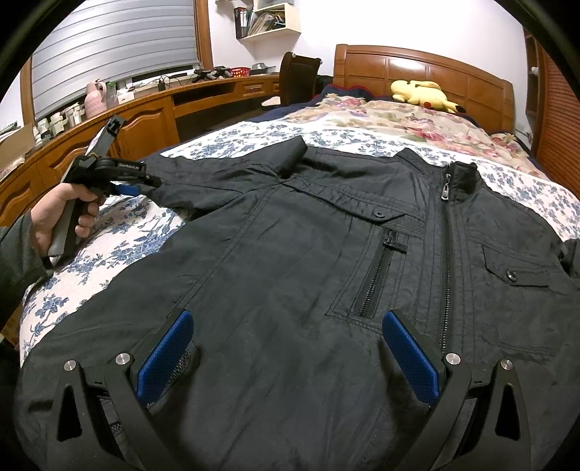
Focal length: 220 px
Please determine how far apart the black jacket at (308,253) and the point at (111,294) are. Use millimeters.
167 millimeters.
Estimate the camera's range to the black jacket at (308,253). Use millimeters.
179 millimeters.
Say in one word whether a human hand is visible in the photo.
Yes
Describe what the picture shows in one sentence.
A dark zip-up jacket lies spread across a bed with floral bedding while a hand at the left holds a black gripping device near one sleeve, with wooden furniture behind.
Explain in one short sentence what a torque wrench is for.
It tightens a bolt or nut to a specific torque.
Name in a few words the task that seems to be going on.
Spreading out or folding a jacket
